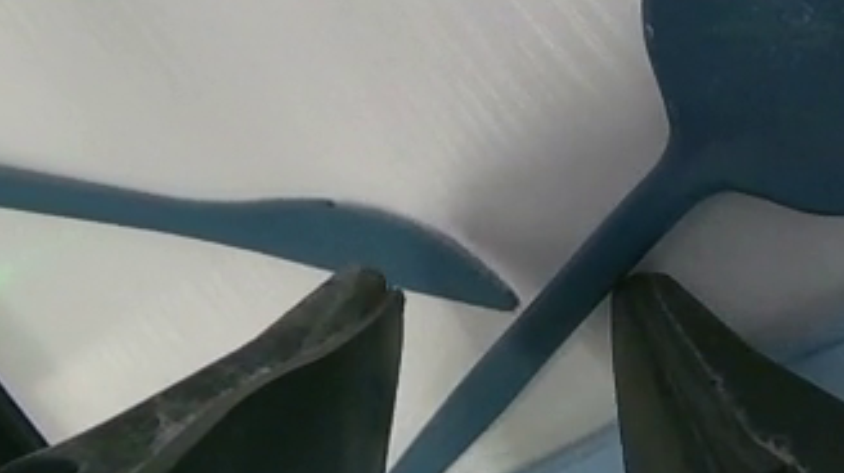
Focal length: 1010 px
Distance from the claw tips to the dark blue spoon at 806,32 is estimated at 0.059 meters.
